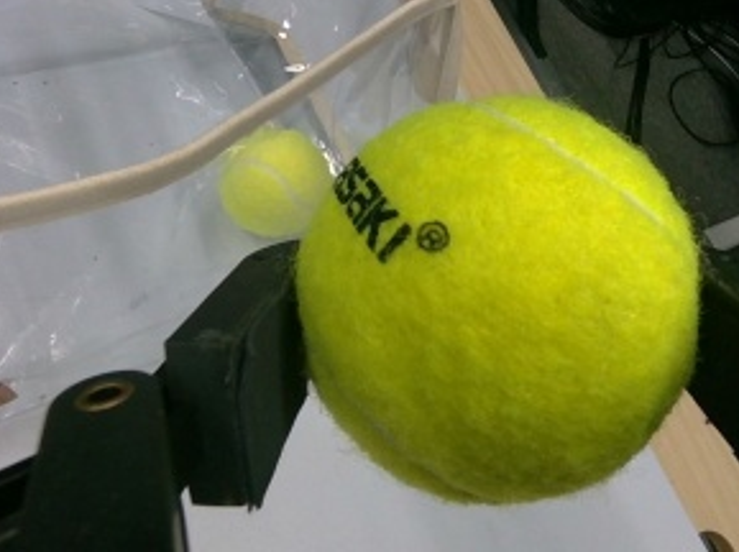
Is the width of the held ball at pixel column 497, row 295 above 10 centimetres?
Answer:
No
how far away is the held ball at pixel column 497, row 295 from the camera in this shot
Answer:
Somewhere near 69 millimetres.
